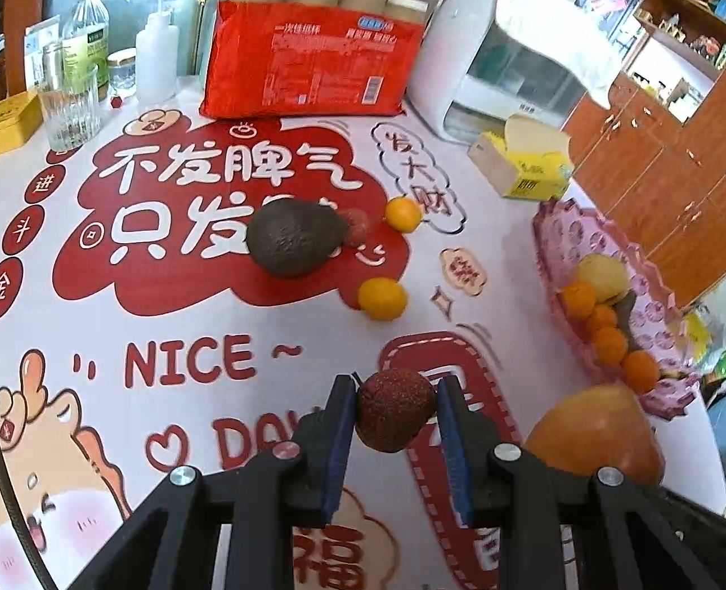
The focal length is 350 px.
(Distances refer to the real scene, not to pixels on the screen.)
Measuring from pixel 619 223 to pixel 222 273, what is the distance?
1.991 meters

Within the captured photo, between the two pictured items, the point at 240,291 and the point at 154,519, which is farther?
the point at 240,291

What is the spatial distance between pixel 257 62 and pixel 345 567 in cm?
45.8

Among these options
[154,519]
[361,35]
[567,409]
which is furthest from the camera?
[361,35]

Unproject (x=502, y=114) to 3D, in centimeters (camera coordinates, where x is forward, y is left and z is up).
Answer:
(41.9, -19.4, 26.1)

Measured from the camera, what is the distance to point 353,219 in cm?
28.0

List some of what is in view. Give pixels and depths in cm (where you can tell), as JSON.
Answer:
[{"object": "drinking glass", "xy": [70, 109]}, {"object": "dark red lychee", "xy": [393, 410], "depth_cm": 11.2}]

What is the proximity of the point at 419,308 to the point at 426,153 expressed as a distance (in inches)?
10.23

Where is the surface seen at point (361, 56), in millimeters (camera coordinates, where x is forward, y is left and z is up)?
(361, 8, 299)

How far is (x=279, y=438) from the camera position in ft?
0.635

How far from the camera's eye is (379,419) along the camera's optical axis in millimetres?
112

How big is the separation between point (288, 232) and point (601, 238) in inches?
15.11

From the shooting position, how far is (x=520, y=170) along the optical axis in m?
0.394

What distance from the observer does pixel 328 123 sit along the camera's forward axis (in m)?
0.415

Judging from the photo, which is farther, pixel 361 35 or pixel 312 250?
pixel 361 35

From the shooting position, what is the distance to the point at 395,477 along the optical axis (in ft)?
0.648

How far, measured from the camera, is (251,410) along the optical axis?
0.199 metres

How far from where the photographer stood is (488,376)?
0.261 metres
